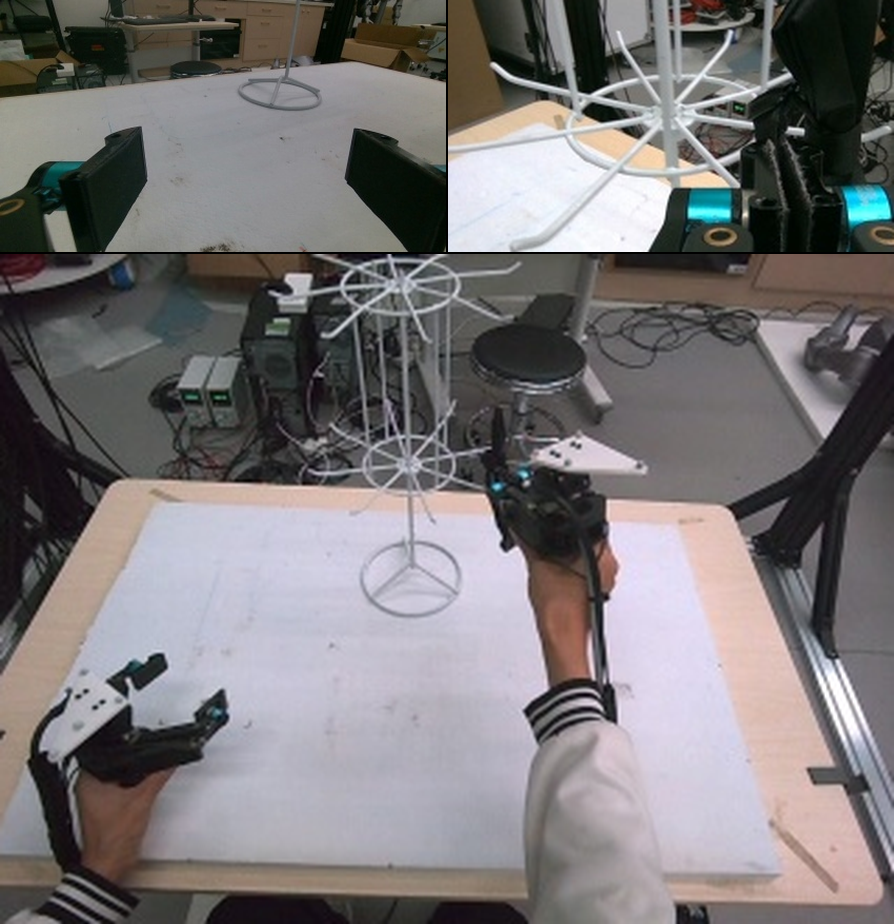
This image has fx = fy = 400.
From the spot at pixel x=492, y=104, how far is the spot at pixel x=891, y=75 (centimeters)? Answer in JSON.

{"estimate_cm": 225}

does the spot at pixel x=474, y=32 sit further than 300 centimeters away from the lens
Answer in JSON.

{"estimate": false}

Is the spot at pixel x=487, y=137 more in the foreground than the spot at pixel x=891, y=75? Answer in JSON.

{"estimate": true}

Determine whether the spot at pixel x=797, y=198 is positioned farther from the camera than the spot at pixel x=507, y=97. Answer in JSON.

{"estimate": false}

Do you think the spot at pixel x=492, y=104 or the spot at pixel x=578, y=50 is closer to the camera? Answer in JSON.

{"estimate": "spot at pixel x=578, y=50"}

